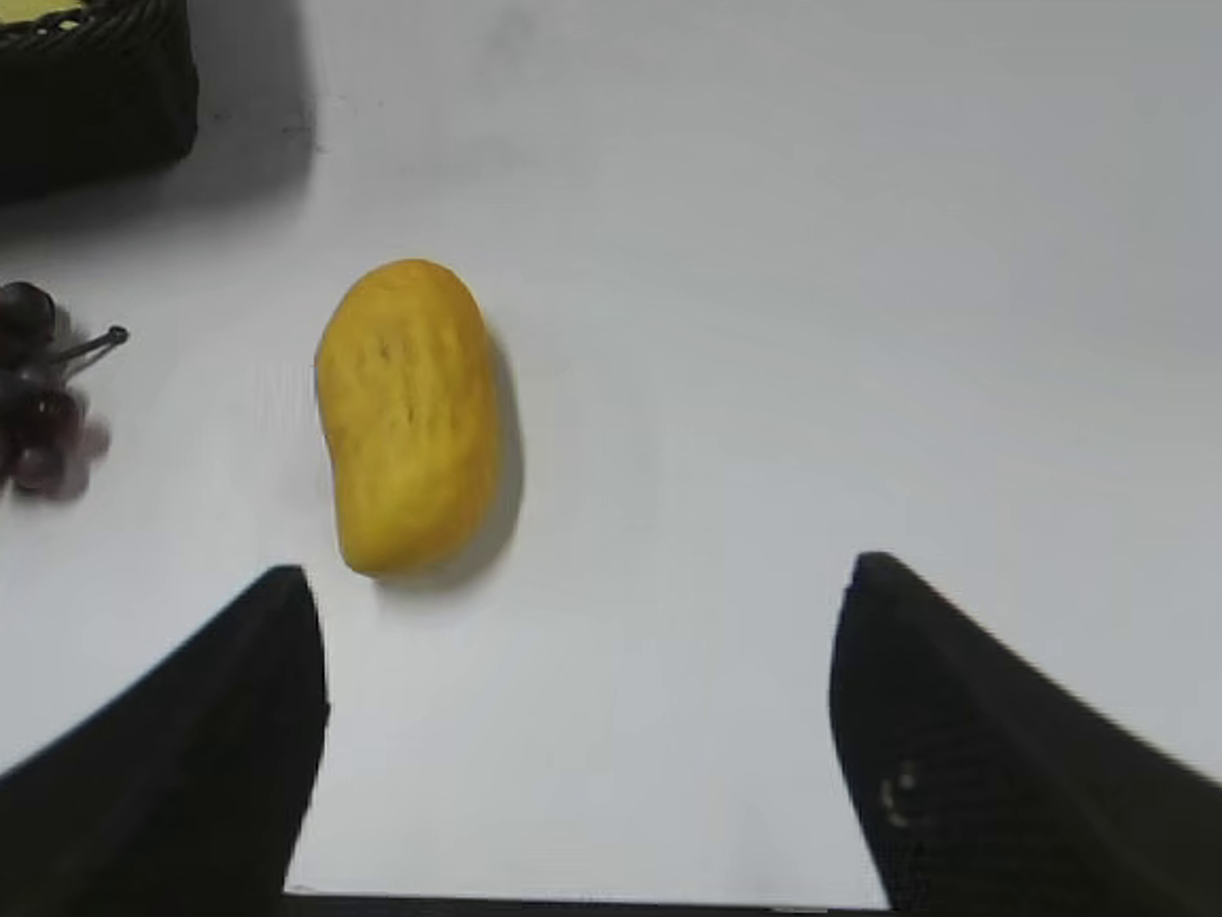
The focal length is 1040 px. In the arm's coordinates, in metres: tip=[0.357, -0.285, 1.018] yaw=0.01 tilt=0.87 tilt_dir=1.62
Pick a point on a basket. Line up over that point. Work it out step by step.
Basket: pixel (68, 98)
Going straight down, the gripper lands at: (611, 825)
Error right in the picture ≈ -0.190 m
Error up in the picture ≈ 0.246 m
Picture right, in the arm's axes = (cos(yaw), sin(yaw)) = (cos(0.01), sin(0.01)) = (1.000, 0.010)
Picture up, in the arm's axes = (-sin(yaw), cos(yaw)) = (-0.010, 1.000)
Move = error right · picture right + error up · picture up = -0.190 · (1.000, 0.010) + 0.246 · (-0.010, 1.000) = (-0.192, 0.244) m
Goal = tip + move = (0.357, -0.285) + (-0.192, 0.244) = (0.165, -0.041) m
Length of the move = √((-0.192)² + 0.244²) = 0.310 m
Lined up already (within 0.02 m)? 0.310 ≥ 0.02, so no
